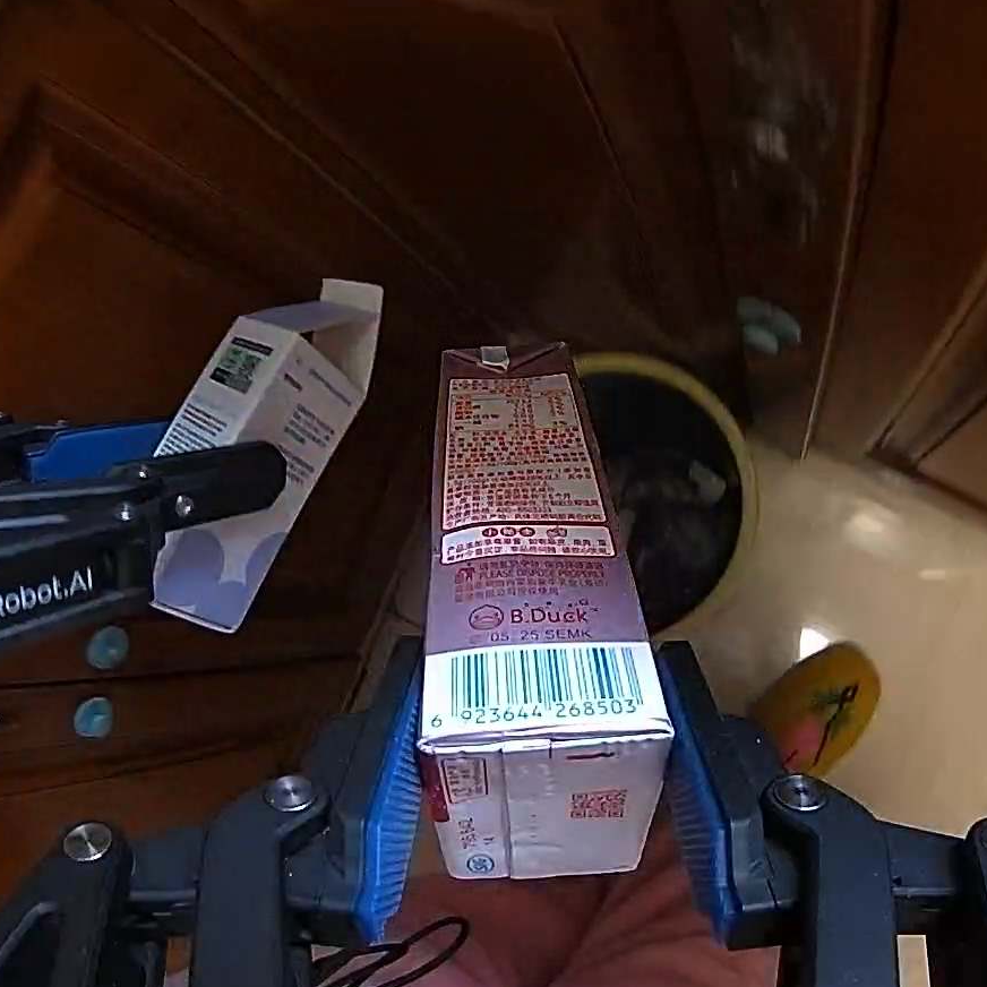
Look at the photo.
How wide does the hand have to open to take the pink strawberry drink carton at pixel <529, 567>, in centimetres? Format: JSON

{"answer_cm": 3.7}

